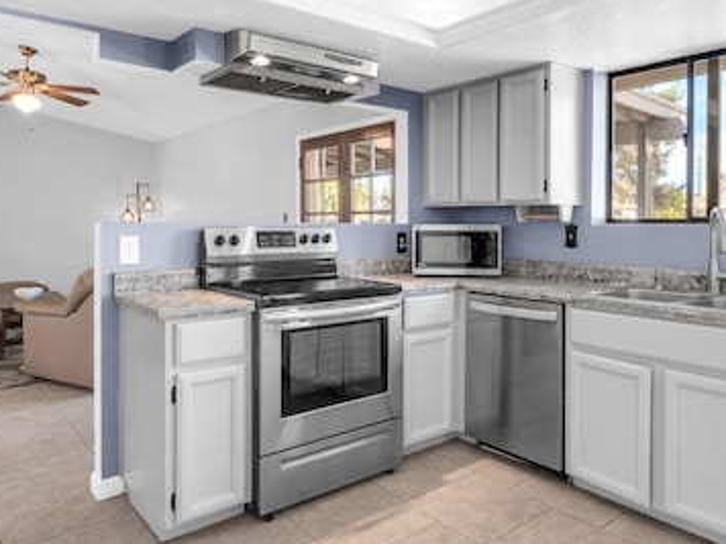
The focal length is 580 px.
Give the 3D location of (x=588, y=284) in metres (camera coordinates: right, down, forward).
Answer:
(1.28, 0.06, 3.18)

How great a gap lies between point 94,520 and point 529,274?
8.60 feet

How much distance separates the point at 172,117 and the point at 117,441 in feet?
17.4

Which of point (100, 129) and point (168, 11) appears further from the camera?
point (100, 129)

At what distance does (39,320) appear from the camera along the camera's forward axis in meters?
4.64

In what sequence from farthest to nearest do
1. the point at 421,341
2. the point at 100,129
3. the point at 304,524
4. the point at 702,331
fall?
the point at 100,129
the point at 421,341
the point at 304,524
the point at 702,331

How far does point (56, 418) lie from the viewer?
156 inches

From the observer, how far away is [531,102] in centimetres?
318

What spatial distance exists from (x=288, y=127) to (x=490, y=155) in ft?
11.0

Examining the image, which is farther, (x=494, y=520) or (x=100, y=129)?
(x=100, y=129)

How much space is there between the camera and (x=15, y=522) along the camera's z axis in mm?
2678

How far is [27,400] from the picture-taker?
4.35 meters

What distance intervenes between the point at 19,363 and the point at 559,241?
184 inches

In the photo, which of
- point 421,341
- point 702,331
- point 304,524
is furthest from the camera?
point 421,341

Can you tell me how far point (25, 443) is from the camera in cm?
356

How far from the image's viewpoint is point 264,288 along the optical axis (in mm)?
2851

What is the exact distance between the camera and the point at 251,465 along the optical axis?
260 centimetres

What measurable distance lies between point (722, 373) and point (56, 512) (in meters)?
2.85

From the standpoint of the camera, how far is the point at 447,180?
12.2 ft

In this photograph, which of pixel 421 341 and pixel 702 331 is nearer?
pixel 702 331

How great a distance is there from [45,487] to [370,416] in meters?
1.58

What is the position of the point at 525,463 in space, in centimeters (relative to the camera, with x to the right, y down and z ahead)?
(86, 99, 306)

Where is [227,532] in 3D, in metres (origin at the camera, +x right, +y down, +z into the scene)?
(-0.54, 1.06, 2.54)
